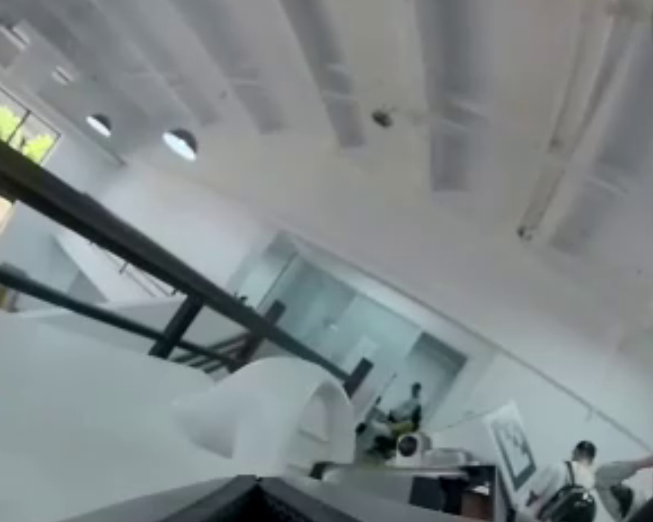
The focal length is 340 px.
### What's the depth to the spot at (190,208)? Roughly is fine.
6.0 metres

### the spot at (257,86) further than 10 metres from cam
No

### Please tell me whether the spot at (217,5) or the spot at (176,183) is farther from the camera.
The spot at (176,183)

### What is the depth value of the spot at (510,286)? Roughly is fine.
4.1 metres

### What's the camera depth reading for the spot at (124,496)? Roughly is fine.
0.3 metres

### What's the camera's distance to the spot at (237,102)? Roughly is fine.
5.4 metres

